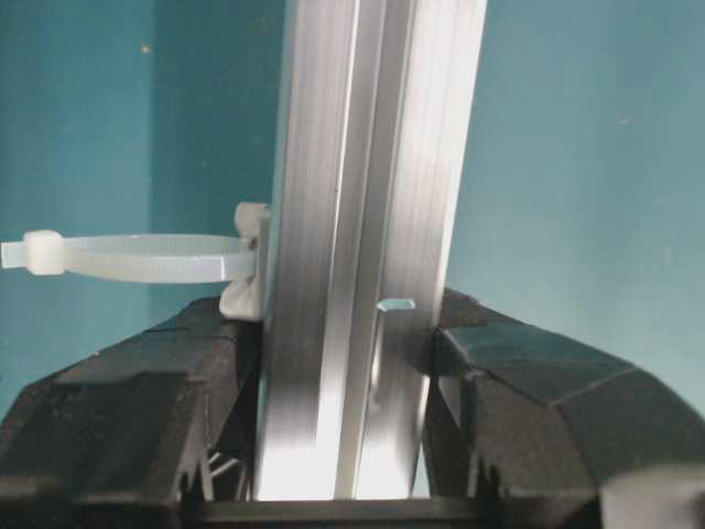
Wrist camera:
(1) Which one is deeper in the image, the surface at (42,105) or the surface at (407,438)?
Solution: surface at (42,105)
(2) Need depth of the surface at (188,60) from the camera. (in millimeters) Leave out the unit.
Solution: 225
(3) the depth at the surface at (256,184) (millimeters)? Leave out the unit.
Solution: 235
